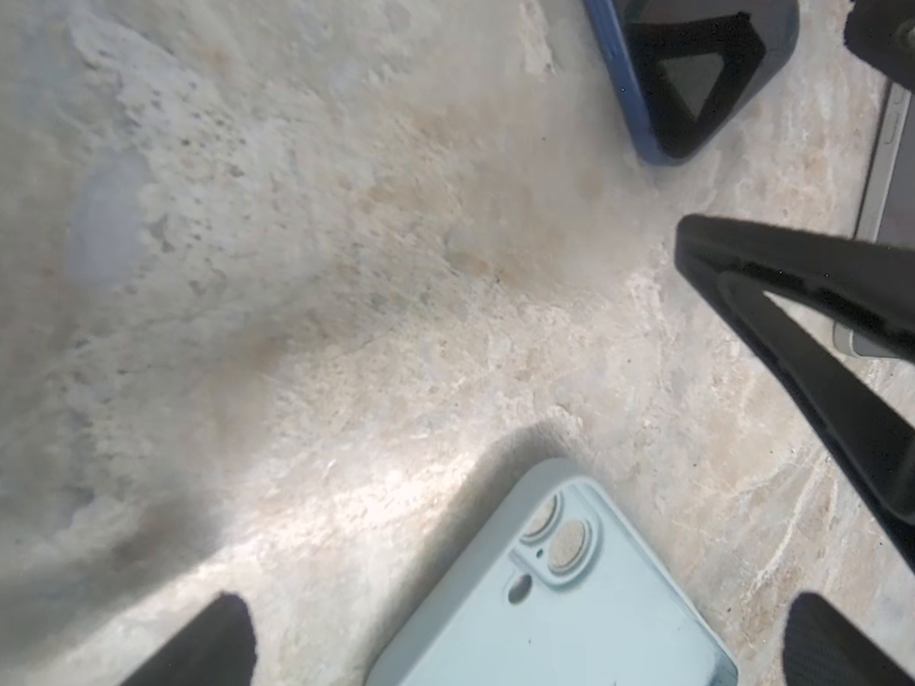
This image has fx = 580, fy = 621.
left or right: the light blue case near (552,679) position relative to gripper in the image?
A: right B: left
A: right
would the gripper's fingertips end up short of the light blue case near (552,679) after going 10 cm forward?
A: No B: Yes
A: No
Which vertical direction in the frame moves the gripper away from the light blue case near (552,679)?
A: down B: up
B: up
